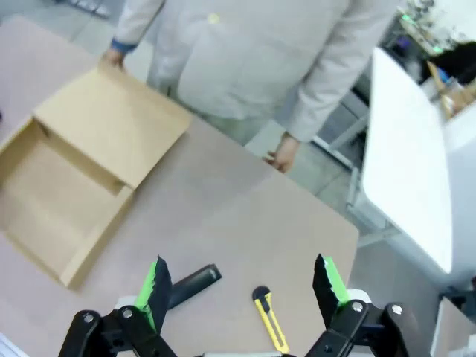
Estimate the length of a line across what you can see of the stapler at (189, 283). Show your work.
Real size: about 3.1 cm
Edges: (186, 277), (196, 294)
Size in the image = sqrt((196 - 186)^2 + (294 - 277)^2) = 20 px
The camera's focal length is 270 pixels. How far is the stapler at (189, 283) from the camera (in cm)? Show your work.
Distance = focal length * real size / size in the image = 270 * 3.1 / 20 = 41.9 cm
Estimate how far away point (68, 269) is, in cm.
30.1
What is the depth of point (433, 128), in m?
1.147
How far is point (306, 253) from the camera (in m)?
0.551
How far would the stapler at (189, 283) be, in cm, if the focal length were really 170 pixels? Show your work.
Distance = focal length * real size / size in the image = 170 * 3.1 / 20 = 26.4 cm
